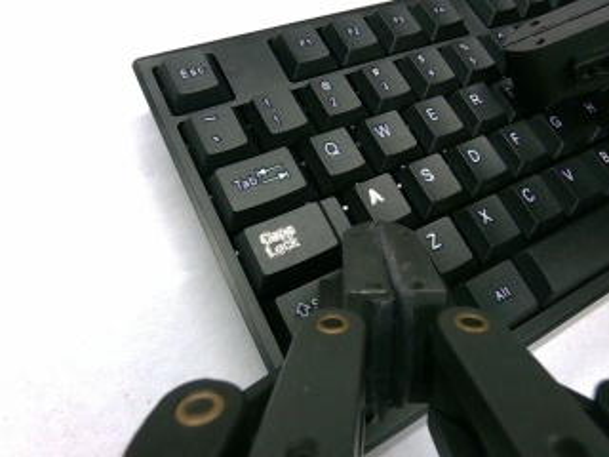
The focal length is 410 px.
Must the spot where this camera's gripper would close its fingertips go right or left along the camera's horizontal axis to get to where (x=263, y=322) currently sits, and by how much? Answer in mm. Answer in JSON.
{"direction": "left", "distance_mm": 30}

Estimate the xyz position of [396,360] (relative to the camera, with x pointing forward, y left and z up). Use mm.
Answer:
(73, -17, -24)

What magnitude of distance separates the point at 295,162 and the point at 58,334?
77 millimetres

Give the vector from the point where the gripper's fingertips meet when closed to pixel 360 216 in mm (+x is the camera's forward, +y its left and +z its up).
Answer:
(5, 4, 11)

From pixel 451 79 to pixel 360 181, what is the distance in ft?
0.17

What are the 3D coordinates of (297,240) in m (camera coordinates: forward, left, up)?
(0.110, 0.001, -0.003)

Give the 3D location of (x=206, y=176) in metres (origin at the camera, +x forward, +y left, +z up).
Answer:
(0.120, 0.027, 0.015)

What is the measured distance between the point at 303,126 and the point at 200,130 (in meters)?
0.03

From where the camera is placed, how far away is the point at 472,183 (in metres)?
0.12

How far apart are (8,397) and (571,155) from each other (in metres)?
0.18

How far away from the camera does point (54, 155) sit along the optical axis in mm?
135

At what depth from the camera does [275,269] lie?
10.6 centimetres

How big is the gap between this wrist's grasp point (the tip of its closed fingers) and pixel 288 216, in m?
0.03

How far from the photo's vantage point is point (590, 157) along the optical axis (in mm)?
133

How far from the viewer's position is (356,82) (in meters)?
0.14

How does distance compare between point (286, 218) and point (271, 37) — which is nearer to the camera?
point (286, 218)

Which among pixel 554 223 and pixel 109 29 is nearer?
pixel 554 223

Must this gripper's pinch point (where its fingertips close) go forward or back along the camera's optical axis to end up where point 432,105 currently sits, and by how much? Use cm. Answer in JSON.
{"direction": "forward", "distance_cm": 2.0}

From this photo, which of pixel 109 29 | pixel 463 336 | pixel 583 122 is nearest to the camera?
pixel 463 336

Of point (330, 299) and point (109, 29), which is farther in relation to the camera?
point (109, 29)

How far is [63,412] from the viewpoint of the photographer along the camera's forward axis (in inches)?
4.13

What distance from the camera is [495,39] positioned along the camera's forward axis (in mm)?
148

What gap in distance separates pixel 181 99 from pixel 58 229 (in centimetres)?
5.1

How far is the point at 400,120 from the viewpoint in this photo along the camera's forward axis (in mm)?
128

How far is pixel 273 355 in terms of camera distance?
0.10 m

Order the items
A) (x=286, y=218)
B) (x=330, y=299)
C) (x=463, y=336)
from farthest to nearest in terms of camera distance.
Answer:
(x=286, y=218), (x=330, y=299), (x=463, y=336)

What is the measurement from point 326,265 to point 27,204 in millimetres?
89
